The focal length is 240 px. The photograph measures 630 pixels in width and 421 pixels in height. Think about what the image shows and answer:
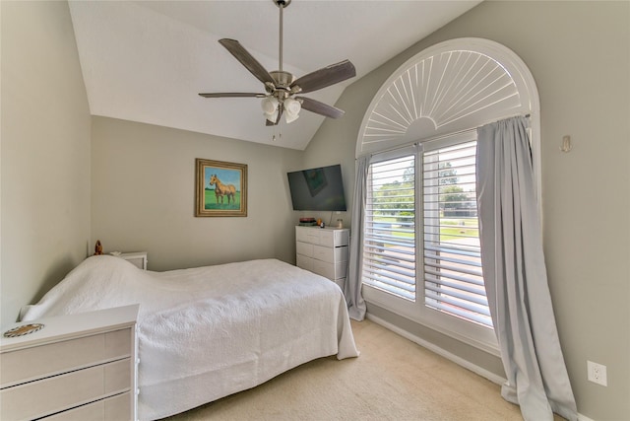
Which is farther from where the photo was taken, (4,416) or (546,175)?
(546,175)

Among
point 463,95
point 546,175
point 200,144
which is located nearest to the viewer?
point 546,175

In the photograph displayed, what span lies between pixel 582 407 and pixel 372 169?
8.15 ft

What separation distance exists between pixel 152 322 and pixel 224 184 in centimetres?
242

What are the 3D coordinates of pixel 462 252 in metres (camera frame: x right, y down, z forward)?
(1.28, 0.37, 2.06)

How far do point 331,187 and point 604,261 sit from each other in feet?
8.59

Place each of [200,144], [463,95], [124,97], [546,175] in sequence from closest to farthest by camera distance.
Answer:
[546,175]
[463,95]
[124,97]
[200,144]

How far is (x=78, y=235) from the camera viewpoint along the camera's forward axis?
2.25 meters

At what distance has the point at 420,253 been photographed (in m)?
2.39

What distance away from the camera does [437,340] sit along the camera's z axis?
7.51 feet

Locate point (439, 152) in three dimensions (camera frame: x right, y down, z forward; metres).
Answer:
(1.18, -0.55, 2.26)

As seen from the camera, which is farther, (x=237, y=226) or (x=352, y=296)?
(x=237, y=226)

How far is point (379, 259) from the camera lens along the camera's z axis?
2834mm

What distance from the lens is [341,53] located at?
8.52 feet

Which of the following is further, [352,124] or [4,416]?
[352,124]

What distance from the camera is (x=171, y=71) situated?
2594 mm

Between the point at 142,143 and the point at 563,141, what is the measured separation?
4.16 meters

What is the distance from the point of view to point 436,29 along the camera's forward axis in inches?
89.1

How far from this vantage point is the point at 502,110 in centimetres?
184

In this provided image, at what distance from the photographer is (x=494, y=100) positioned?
74.9 inches

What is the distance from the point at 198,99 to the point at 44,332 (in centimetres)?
273

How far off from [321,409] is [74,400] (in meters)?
1.35

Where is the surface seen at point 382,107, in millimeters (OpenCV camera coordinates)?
(803, -1218, 2834)
